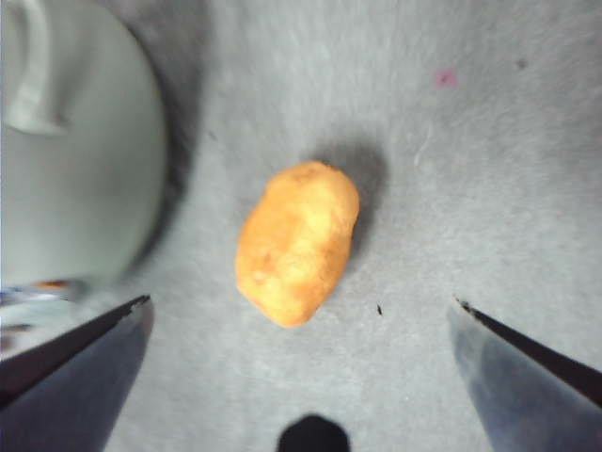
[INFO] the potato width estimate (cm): 6.0
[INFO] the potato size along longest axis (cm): 8.5
